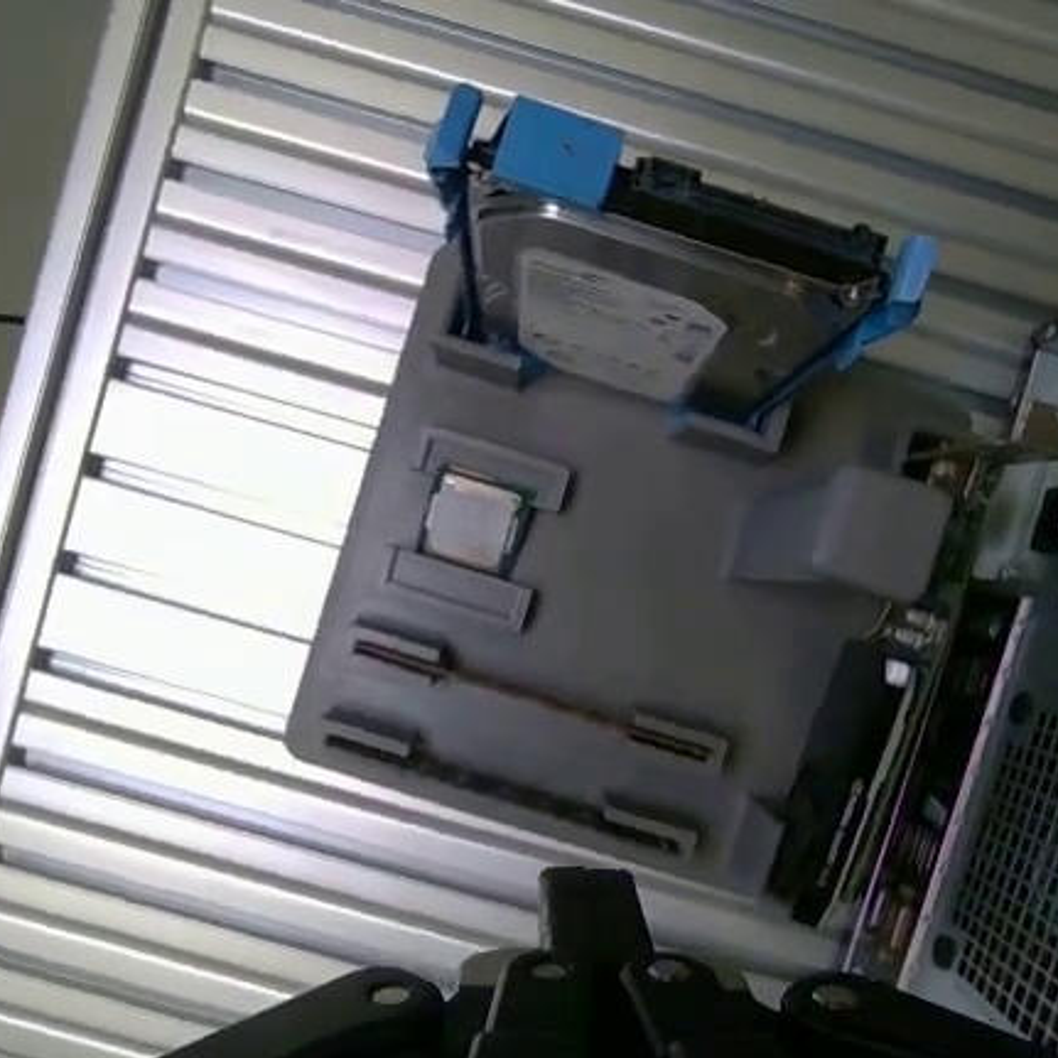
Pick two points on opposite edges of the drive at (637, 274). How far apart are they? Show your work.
Actual size ≈ 11.1 cm
Edges: (445, 206), (859, 352)
Size in the image = √((859 - 445)² + (352 - 206)²) = 439 px
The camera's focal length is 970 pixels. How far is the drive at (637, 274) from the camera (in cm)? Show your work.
Distance = focal length × actual size / size in the image = 970 × 11.1 / 439 = 24.5 cm
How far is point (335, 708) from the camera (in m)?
0.368
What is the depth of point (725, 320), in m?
0.254
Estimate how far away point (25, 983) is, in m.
0.382
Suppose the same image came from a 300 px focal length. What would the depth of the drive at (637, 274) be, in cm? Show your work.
Distance = focal length × actual size / size in the image = 300 × 11.1 / 439 = 7.6 cm
